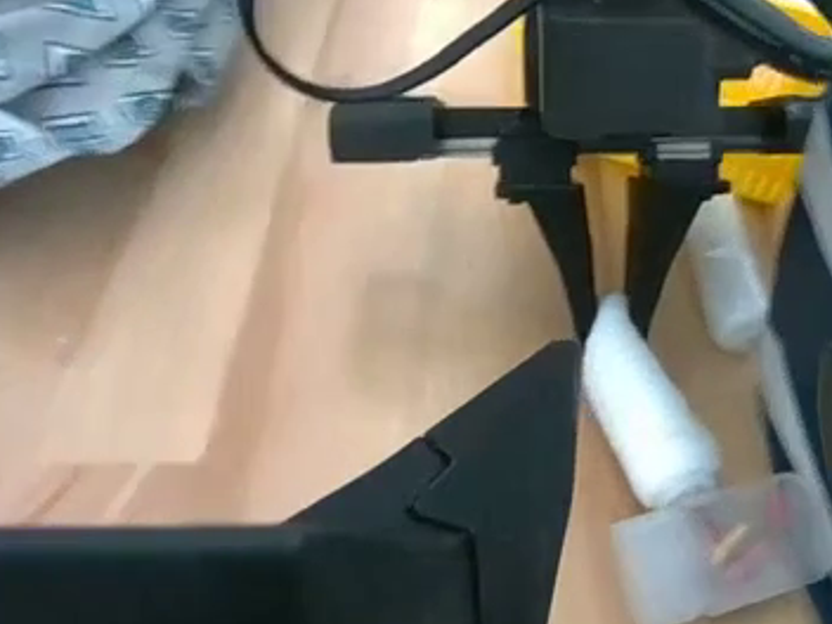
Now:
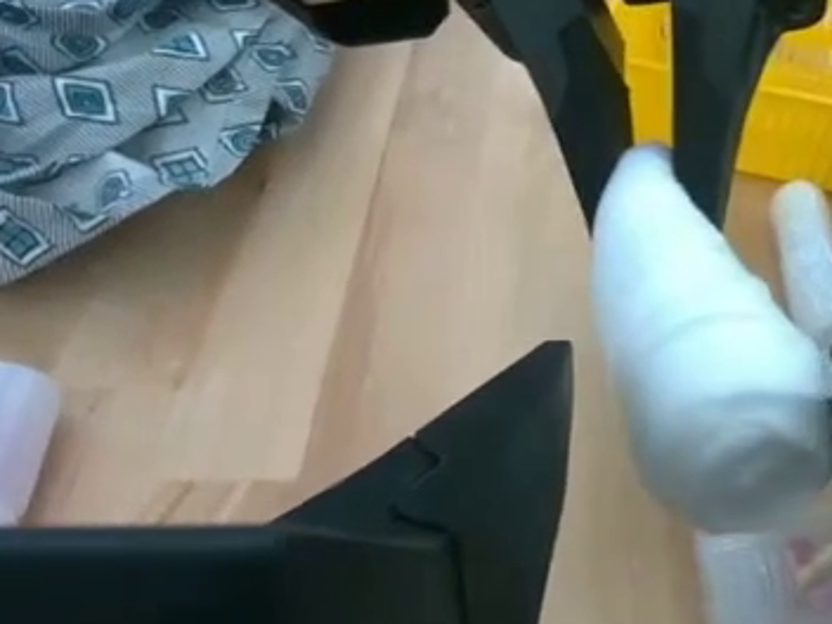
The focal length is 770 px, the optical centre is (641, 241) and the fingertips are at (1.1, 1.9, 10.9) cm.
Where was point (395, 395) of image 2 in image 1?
[309, 381]
